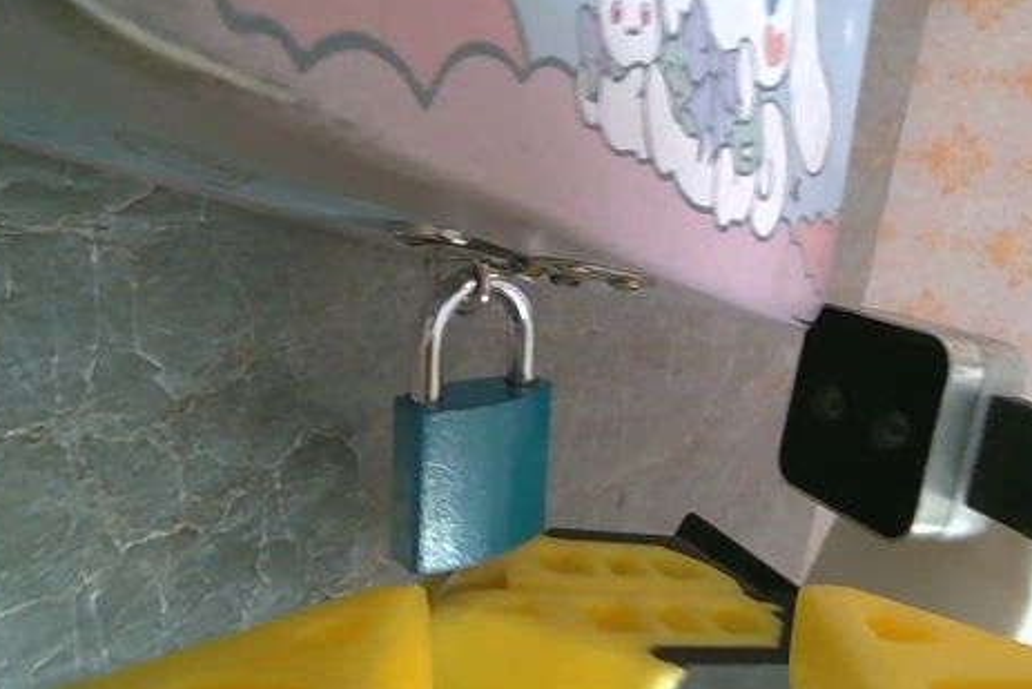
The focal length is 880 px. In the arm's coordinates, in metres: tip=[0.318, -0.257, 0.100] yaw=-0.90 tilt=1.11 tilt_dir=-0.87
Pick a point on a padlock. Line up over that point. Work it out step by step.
Padlock: pixel (471, 471)
Going straight down, the gripper lands at: (89, 435)
Error right in the picture ≈ 0.023 m
Error up in the picture ≈ -0.004 m
Picture right, in the arm's axes = (cos(yaw), sin(yaw)) = (cos(-0.90), sin(-0.90)) = (0.622, -0.783)
Picture up, in the arm's axes = (-sin(yaw), cos(yaw)) = (0.783, 0.622)
Move = error right × picture right + error up × picture up = 0.023 × (0.622, -0.783) + (-0.004) × (0.783, 0.622) = (0.011, -0.020) m
New position = tip + move = (0.318, -0.257) + (0.011, -0.020) = (0.329, -0.277) m
Distance to move = √(0.011² + (-0.020)²) = 0.023 m
Lined up before moving (within 0.02 m)? 0.023 ≥ 0.02, so no
